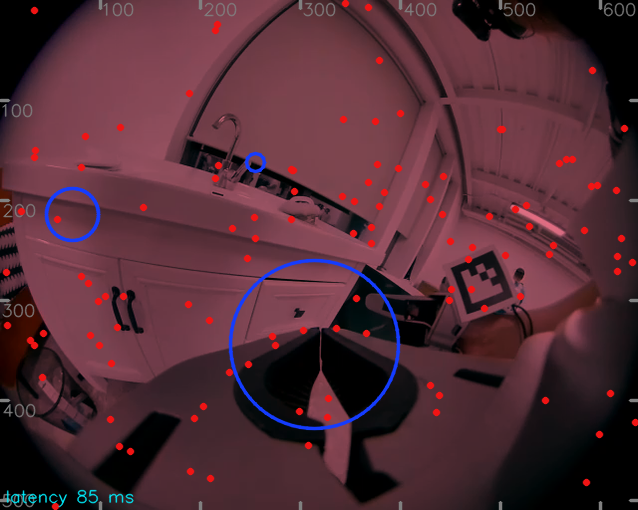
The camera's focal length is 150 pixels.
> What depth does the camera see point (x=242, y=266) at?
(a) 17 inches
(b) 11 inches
b
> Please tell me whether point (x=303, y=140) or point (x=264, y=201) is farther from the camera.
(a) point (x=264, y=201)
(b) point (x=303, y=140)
b
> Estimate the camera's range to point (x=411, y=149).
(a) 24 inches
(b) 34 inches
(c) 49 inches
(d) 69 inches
c
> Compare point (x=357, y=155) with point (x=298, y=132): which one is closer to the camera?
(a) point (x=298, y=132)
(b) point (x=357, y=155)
a
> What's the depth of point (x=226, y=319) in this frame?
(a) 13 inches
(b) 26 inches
a
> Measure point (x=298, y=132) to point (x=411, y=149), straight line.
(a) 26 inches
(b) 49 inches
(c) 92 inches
b
